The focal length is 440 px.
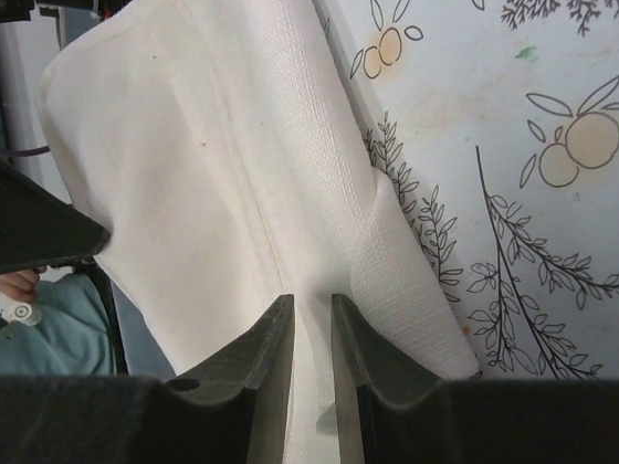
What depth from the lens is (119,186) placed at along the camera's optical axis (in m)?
0.207

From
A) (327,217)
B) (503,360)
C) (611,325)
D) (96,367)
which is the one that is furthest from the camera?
(96,367)

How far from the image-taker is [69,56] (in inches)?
8.24

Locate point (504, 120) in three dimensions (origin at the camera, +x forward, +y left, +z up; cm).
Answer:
(9.4, -4.2, 2.4)

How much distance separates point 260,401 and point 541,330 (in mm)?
66

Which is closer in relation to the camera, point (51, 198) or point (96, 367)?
point (51, 198)

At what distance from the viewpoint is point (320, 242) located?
0.461ft

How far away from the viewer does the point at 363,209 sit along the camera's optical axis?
119mm

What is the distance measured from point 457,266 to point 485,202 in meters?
0.019

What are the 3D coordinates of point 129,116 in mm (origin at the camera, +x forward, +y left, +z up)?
(210, 86, 55)

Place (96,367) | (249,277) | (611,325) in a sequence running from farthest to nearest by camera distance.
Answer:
(96,367) → (249,277) → (611,325)

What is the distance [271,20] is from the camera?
13.7 centimetres

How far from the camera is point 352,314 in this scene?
11.9cm

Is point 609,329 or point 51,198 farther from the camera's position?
point 51,198

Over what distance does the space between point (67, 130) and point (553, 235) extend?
21.3 cm

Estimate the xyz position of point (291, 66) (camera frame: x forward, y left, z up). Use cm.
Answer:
(13.3, 0.5, 5.0)

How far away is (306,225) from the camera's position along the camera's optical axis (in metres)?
0.145

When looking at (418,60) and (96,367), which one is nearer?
(418,60)

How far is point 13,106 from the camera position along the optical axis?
2.137m

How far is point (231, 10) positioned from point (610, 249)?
14.6 centimetres

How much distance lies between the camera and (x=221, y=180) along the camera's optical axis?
0.207 metres

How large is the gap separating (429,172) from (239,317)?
12.7 centimetres
